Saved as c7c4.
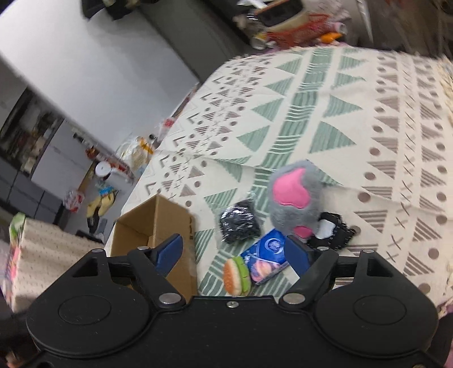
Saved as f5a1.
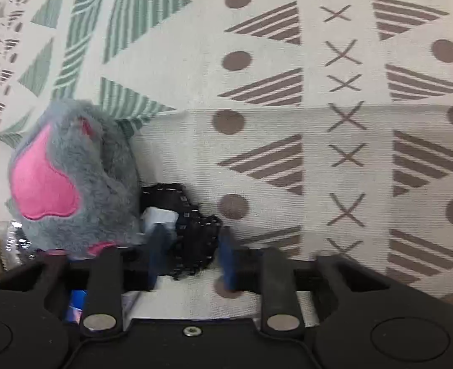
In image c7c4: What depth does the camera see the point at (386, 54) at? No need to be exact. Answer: 32cm
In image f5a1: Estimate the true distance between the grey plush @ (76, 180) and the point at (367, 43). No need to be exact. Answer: 16cm
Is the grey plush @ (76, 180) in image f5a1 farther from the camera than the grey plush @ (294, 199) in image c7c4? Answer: No
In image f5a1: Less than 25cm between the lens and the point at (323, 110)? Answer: Yes
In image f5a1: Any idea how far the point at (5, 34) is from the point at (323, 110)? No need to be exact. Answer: 44cm
